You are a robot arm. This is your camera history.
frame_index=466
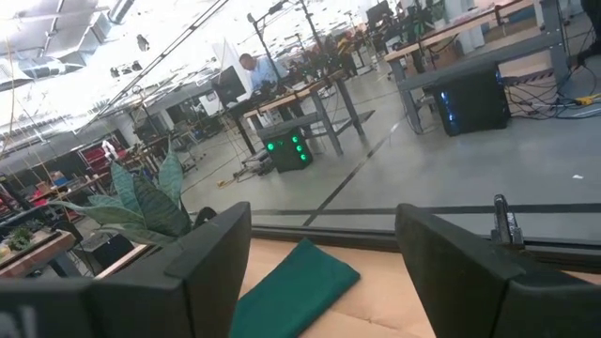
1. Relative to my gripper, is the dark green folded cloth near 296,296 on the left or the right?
Left.
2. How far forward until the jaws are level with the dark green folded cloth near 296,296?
18.6 centimeters.
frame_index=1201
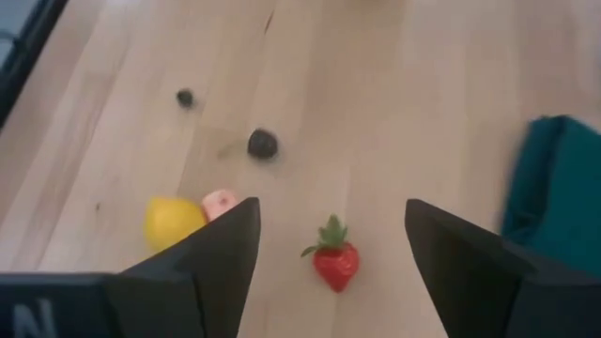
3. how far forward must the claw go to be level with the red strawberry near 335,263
6.6 centimeters.
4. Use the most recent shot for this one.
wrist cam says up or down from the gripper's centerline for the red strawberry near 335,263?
Down.
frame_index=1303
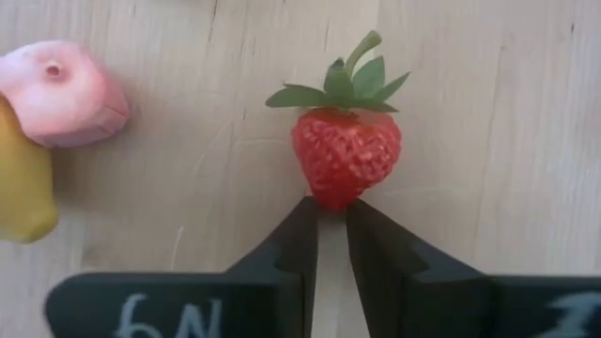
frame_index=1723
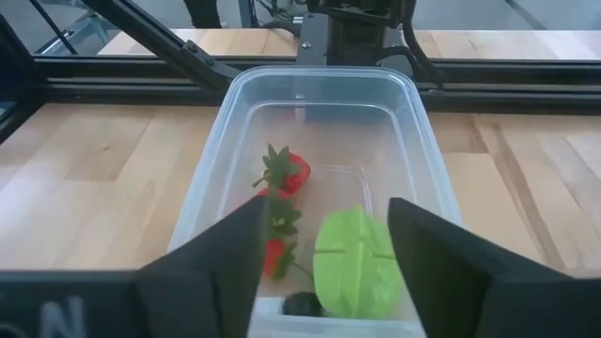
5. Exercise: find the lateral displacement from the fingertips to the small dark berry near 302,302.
Left by 0.9 centimeters.
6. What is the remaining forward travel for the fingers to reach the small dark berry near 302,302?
3.9 centimeters.
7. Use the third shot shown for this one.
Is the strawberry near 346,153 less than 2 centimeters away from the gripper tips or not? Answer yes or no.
No.
